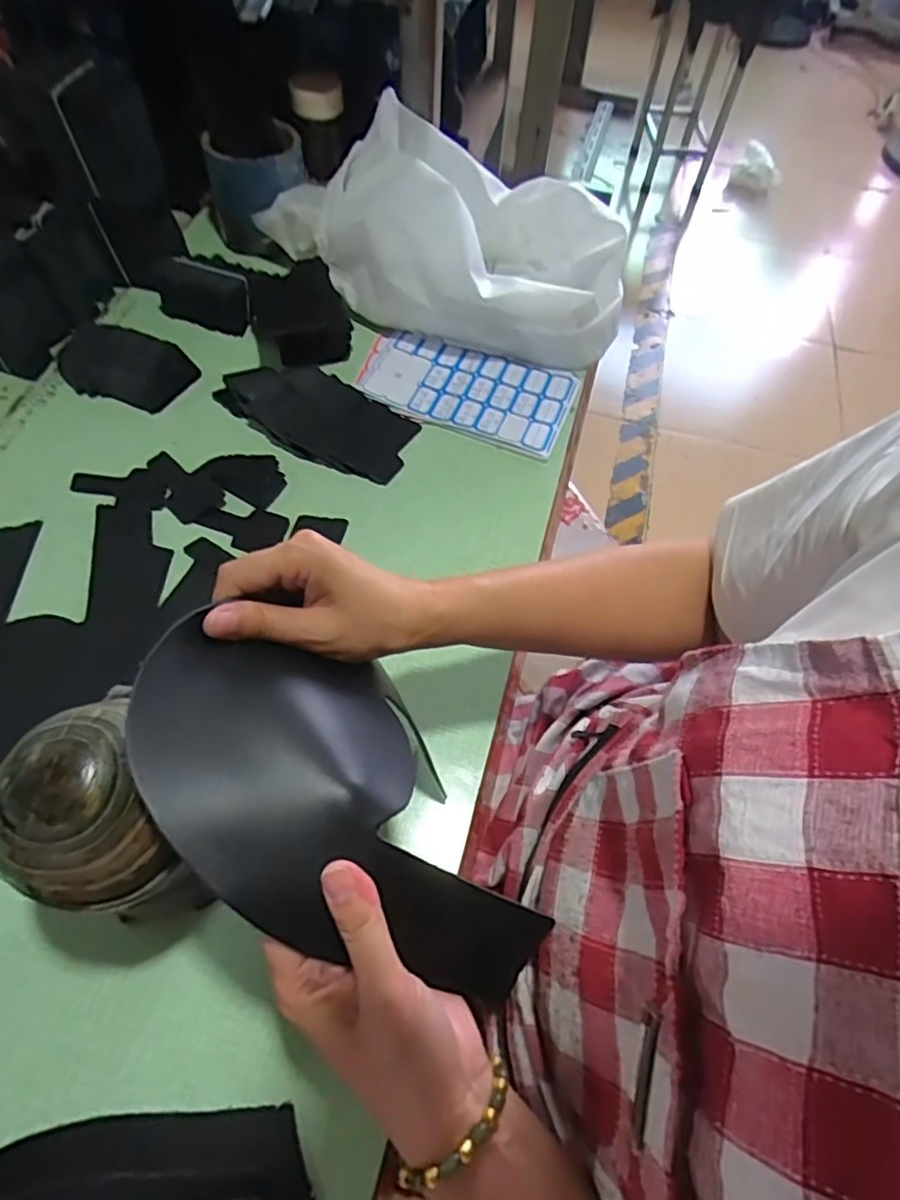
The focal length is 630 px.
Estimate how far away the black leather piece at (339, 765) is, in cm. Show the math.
Endpoints: (204, 608), (484, 1004)
Actual span ≈ 23.2 cm
Span in the image = √((484 − 204)² + (1004 − 608)²) = 485 px
Depth = focal length × actual span / span in the image = 630 × 23.2 / 485 = 30.1 cm
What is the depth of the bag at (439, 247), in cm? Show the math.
Endpoints: (282, 193), (602, 358)
Actual span ≈ 39.6 cm
Span in the image = √((602 − 282)² + (358 − 193)²) = 360 px
Depth = focal length × actual span / span in the image = 630 × 39.6 / 360 = 69.3 cm
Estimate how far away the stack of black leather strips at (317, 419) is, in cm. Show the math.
Endpoints: (225, 376), (398, 472)
Actual span ≈ 19.6 cm
Span in the image = √((398 − 225)² + (472 − 376)²) = 198 px
Depth = focal length × actual span / span in the image = 630 × 19.6 / 198 = 62.4 cm
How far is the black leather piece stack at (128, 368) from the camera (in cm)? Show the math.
Endpoints: (60, 349), (192, 384)
Actual span ≈ 13.8 cm
Span in the image = √((192 − 60)² + (384 − 349)²) = 137 px
Depth = focal length × actual span / span in the image = 630 × 13.8 / 137 = 63.5 cm
